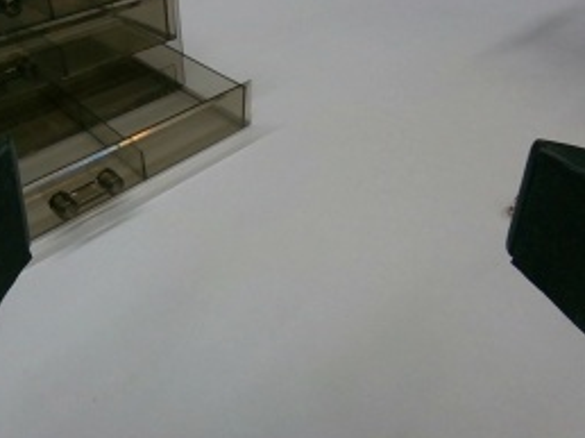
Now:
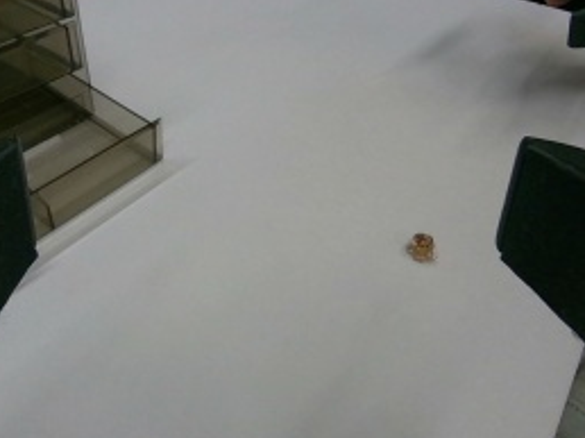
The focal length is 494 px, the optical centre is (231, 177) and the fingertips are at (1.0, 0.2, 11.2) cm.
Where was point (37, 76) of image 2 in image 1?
[133, 44]
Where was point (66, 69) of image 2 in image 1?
[161, 39]
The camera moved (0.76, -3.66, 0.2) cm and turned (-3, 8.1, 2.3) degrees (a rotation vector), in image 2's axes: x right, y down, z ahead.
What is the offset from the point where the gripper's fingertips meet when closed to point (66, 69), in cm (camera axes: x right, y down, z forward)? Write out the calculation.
In image 1: (161, 39)
Lens distortion: small
With the camera's turn undone = (161, 39) rotated by (3, -8.1, -2.3) degrees = (80, 10)
Disparity in y = 10 - 69 = -59 px
Pixels from centre = 10 - 177 = -167 px
Depth = (focal length * move down - pixels from centre * move ahead) / disparity = (494 * (-3.66) - (-167) * 0.2) / (-59) = (-1808.04 - (-33.4)) / (-59) = -1774.64 / (-59) = 30.1 cm
Right of the camera = (x - centre x) * depth / focal length = (66 - 231) * 30.1 / 494 = -10.1 cm
Down from the camera = (y - centre y) * depth / focal length = (69 - 177) * 30.1 / 494 = -6.6 cm
From the fingertips = (right, down, depth) - fingertips = (-10.1, -6.6, 30.1) - (1.0, 0.2, 11.2) = (-11.1, -6.8, 18.9) cm
Between the fingers? no
